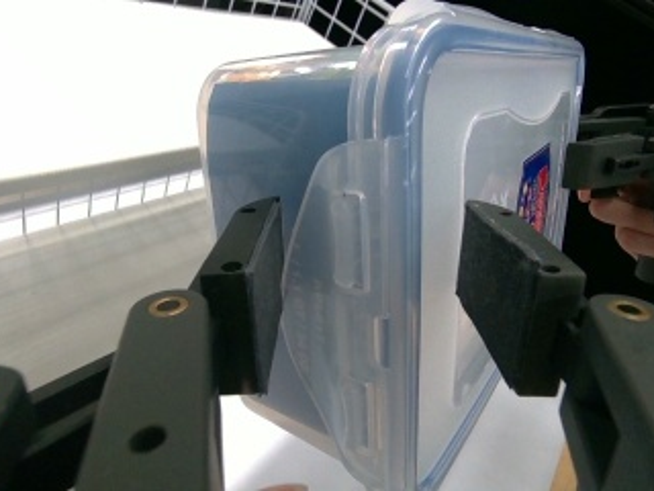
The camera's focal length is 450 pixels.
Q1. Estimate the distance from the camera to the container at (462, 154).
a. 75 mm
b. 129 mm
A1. b

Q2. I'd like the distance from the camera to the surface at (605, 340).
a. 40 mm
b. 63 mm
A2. b

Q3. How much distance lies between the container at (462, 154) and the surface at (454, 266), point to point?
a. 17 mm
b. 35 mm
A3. b

